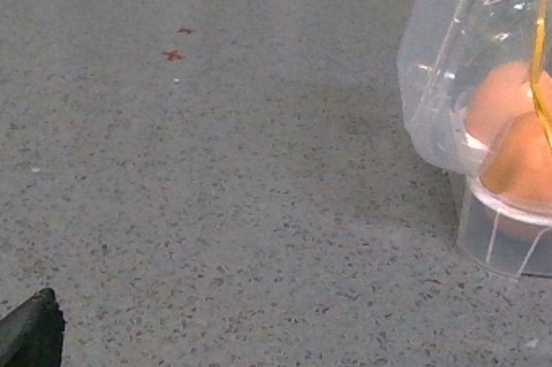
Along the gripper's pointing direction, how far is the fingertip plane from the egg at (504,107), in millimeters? 160 mm
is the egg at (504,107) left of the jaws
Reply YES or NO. NO
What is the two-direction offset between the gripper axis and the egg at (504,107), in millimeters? right: 86 mm, down: 35 mm
